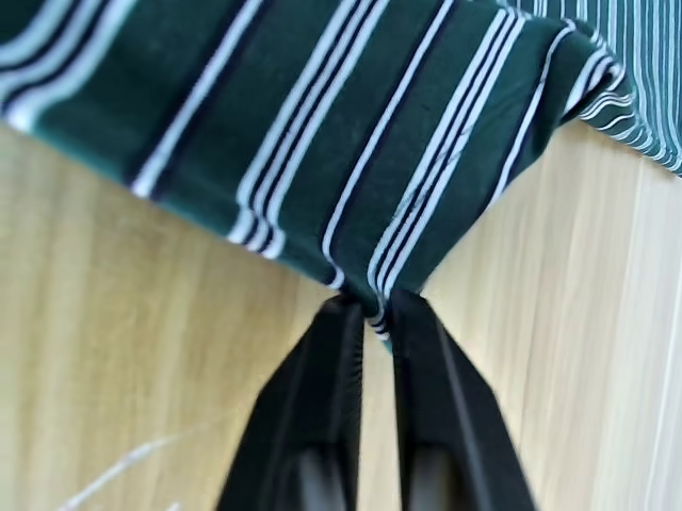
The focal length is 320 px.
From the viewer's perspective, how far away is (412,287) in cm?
11.4

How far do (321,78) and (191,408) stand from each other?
0.091 meters

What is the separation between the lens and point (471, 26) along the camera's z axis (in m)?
0.108

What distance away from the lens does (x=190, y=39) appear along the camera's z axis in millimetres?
67

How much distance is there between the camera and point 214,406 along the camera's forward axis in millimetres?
84

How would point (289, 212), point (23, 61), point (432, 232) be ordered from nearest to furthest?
point (23, 61)
point (289, 212)
point (432, 232)

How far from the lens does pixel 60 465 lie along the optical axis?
0.065 metres

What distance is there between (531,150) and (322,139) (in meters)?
0.100

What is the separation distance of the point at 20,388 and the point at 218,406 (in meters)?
0.040

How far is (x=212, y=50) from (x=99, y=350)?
68mm

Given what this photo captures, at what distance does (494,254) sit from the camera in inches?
5.70

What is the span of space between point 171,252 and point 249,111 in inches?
1.50

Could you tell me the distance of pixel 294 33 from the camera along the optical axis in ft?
0.258

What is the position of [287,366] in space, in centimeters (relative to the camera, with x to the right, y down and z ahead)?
(-1.3, 2.0, 7.0)

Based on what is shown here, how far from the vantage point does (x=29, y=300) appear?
61 millimetres

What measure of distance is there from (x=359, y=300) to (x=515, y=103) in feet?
0.331

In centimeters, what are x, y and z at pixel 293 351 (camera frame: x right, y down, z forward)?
(-1.2, 1.8, 7.4)

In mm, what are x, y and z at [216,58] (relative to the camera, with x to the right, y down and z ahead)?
(-29, -47, 71)

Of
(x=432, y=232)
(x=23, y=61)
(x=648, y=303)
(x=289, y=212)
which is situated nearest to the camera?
(x=23, y=61)

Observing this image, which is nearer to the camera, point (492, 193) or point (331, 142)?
point (331, 142)

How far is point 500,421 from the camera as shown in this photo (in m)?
0.061

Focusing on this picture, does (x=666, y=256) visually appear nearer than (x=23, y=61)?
No
